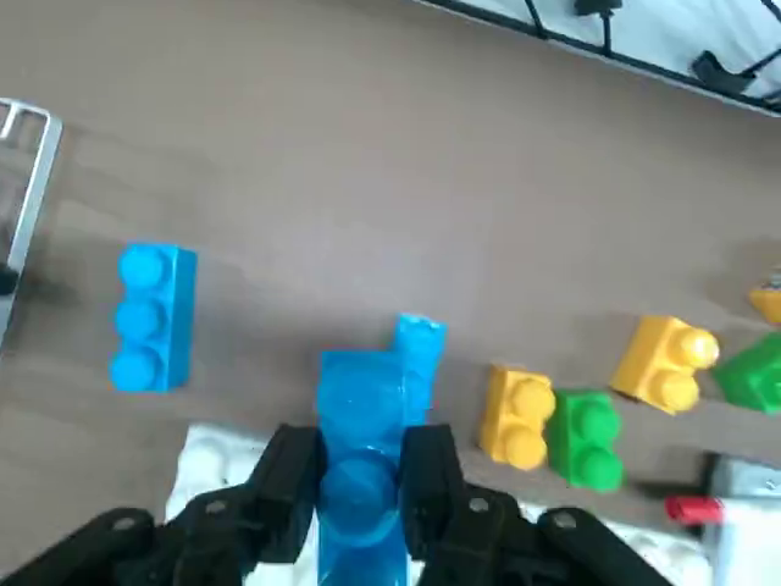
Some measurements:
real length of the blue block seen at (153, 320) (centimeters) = 9.1
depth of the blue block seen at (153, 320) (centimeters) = 28.7
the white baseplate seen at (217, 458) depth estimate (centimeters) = 30.4
